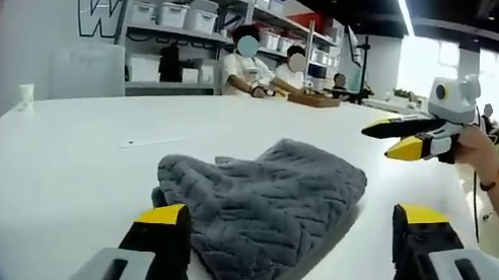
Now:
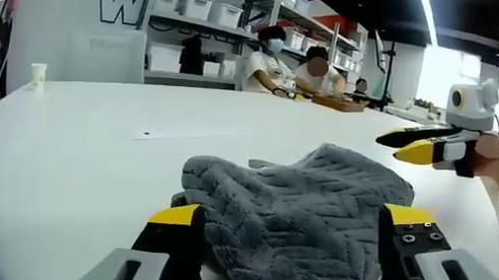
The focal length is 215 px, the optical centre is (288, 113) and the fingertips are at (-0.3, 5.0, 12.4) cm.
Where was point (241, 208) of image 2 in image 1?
[201, 192]
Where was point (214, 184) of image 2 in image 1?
[180, 174]
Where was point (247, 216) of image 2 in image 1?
[205, 198]
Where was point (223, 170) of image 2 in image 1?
[188, 164]
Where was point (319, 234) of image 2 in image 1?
[262, 211]
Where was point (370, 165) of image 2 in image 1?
[321, 155]
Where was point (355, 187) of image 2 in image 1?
[302, 174]
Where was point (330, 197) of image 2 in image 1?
[277, 183]
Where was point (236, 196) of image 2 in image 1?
[197, 183]
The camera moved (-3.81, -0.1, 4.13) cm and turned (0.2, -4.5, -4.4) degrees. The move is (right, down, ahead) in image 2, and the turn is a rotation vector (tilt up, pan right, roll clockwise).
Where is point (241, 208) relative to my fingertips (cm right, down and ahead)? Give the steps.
In image 1: (201, 192)
Lens distortion: too large to triangulate
Depth ≈ 13.9 cm
Right of the camera ≈ -3.3 cm
Down from the camera ≈ 6.7 cm
From the fingertips = (right, down, depth) - fingertips = (-3.3, 6.7, 13.9) - (-0.3, 5.0, 12.4) = (-3.0, 1.7, 1.5) cm
Between the fingers? maybe
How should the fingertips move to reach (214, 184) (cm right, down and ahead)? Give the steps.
In image 1: (180, 174)
Lens distortion: too large to triangulate
Depth ≈ 15.0 cm
Right of the camera ≈ -5.6 cm
Down from the camera ≈ 5.4 cm
From the fingertips = (right, down, depth) - fingertips = (-5.6, 5.4, 15.0) - (-0.3, 5.0, 12.4) = (-5.3, 0.4, 2.6) cm
Between the fingers? no
